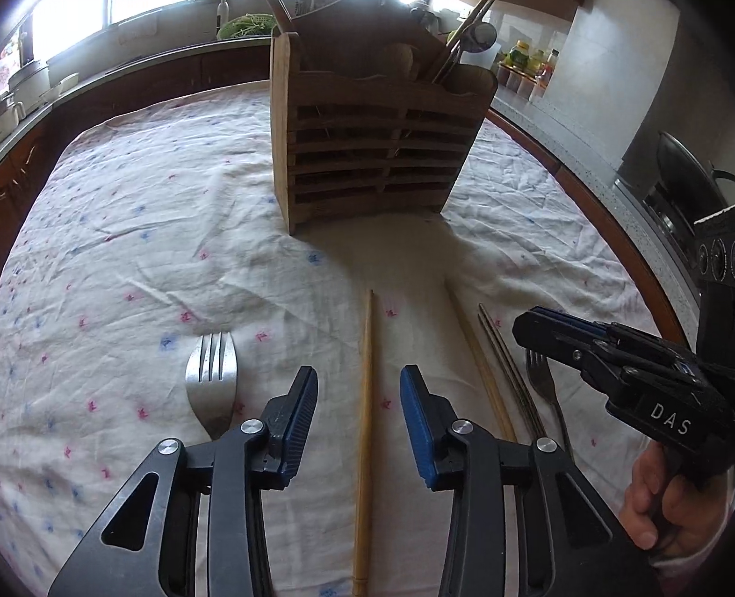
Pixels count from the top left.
Assess if the spot at x=339, y=504 is at a larger distance from the camera than the spot at x=474, y=394.
no
Is the spot at x=501, y=111 in front of the spot at x=292, y=181, as seen from the camera?
no
Compute the norm of the vector from the spot at x=501, y=111 to the spot at x=474, y=394. In cm, please. Just the number.
63.1
how much deeper in the frame is the spot at x=321, y=249 than the spot at x=358, y=530
In cm, please. Just the number.
9.0
How far into the scene is the spot at x=530, y=453, counting from the camera in cm? Just the number.
6.7
what's the real distance the spot at x=292, y=181 to the spot at x=358, y=530
In cm, please. Just the number.
19.8
